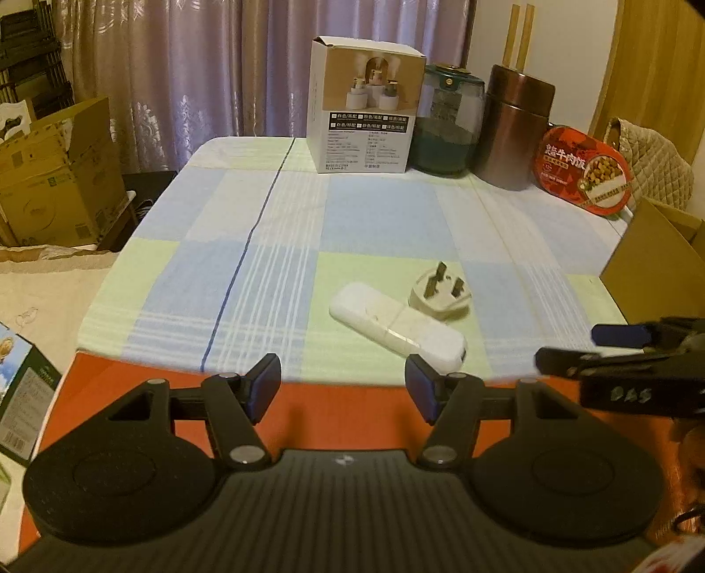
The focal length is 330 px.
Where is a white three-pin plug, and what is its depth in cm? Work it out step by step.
Location: (439, 296)
Edges: (416, 280), (467, 302)
Apparent size = √((467 − 416)² + (302 − 280)²) = 56 px
True size ≈ 4.9 cm
Depth = focal length × true size ÷ apparent size = 330 × 4.9 ÷ 56 = 28.9 cm
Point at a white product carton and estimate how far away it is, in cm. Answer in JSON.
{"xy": [364, 106], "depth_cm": 38.9}
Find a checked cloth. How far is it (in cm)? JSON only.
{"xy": [247, 247], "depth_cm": 32.5}
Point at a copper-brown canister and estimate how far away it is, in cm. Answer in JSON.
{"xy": [513, 128], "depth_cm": 42.3}
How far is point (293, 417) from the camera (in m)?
0.207
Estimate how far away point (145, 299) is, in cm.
26.3
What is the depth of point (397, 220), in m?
0.382
